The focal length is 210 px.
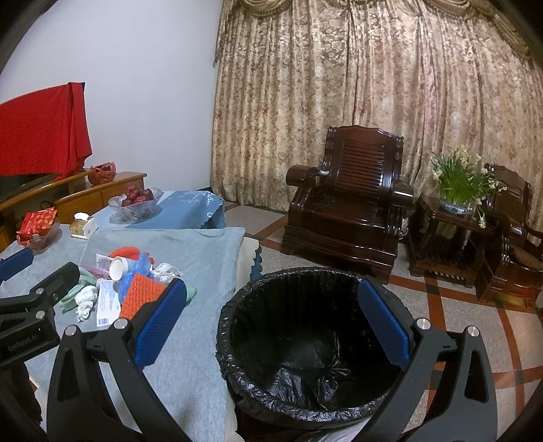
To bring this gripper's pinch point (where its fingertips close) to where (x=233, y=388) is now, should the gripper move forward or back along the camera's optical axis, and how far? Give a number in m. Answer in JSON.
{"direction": "forward", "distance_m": 0.073}

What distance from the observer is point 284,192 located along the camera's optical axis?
230.3 centimetres

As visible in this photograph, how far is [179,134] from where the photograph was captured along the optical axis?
2.06 metres

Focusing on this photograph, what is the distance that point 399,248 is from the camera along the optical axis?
1.59m

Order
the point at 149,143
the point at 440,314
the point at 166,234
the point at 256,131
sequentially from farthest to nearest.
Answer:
the point at 256,131 > the point at 149,143 > the point at 440,314 > the point at 166,234

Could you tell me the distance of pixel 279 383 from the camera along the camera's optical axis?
16.10 inches

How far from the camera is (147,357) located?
0.06 metres

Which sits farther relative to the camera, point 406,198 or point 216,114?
point 216,114

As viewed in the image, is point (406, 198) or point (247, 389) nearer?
point (247, 389)

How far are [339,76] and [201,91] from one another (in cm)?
164.5

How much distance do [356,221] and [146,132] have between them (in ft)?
6.76

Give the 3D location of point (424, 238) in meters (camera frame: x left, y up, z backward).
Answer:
(-1.035, -0.106, -1.136)

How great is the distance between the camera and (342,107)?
1.65m

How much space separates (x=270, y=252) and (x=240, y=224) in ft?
1.89

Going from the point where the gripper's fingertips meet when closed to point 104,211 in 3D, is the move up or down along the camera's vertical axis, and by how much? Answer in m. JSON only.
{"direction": "up", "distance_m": 0.091}

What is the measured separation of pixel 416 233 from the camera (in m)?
1.53

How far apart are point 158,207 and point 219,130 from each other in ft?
6.30

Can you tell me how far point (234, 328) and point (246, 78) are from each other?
256.1cm

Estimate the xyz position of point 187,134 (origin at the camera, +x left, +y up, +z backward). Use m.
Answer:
(1.000, 1.032, -2.155)

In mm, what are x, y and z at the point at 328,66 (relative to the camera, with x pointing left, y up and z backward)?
(-551, 1535, -1574)

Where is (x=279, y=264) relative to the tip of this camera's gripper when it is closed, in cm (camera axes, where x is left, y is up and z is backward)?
(-5.1, -24.2, -126.0)

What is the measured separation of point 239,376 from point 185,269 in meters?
0.31

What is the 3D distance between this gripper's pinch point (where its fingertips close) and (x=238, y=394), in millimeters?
214

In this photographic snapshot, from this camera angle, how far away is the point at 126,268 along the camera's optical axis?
31.3 centimetres

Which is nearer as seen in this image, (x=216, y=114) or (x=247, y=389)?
(x=247, y=389)

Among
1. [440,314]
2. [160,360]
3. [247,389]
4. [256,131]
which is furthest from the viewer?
[256,131]

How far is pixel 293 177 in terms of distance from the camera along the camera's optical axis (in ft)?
4.37
